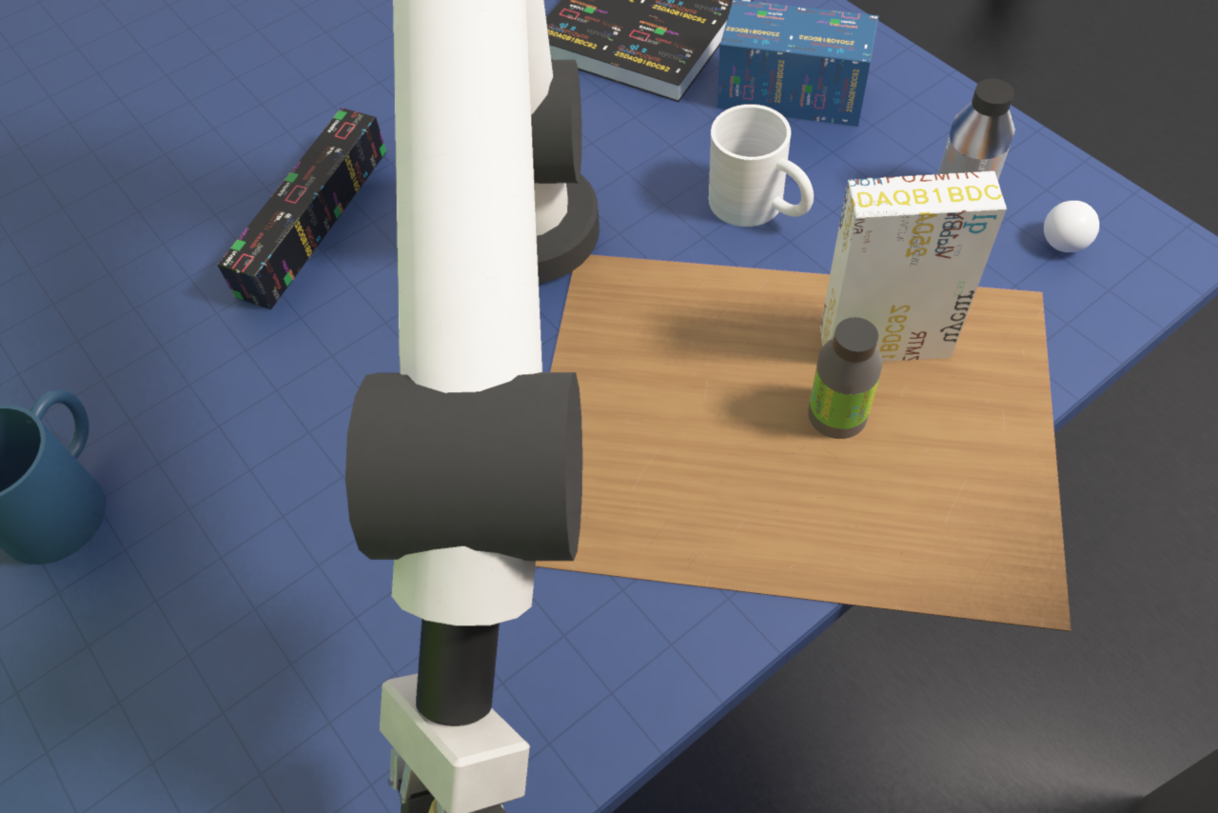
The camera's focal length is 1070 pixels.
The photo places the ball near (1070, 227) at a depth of 88 cm.
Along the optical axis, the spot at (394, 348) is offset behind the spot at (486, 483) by 40 cm.
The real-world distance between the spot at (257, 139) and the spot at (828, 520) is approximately 66 cm.
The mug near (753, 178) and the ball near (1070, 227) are 26 cm apart.
